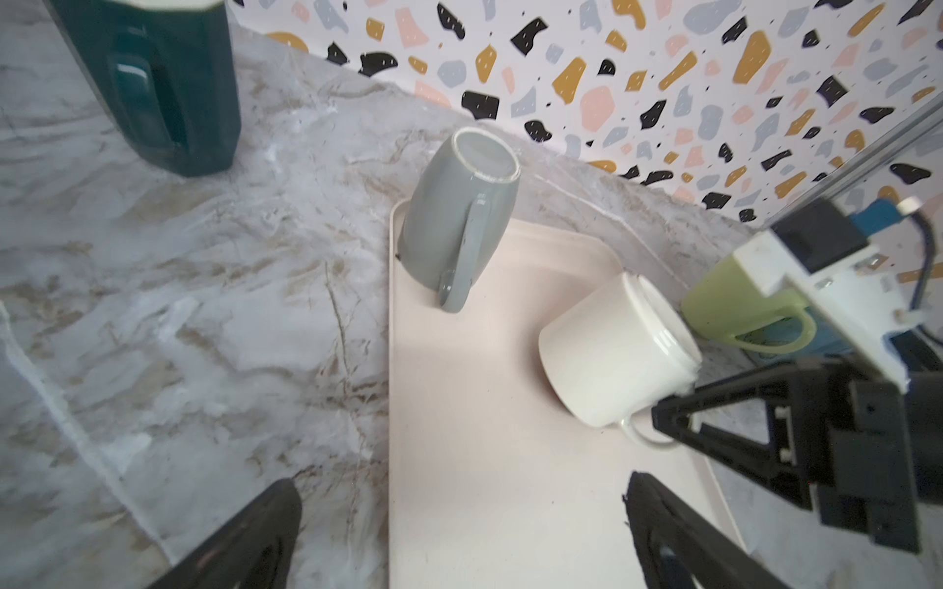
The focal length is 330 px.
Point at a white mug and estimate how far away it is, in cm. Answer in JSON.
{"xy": [620, 354], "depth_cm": 21.2}
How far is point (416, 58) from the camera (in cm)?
42.6
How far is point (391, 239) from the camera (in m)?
0.28
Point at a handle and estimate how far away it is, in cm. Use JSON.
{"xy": [457, 279], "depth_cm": 23.0}
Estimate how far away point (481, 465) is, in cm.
21.9
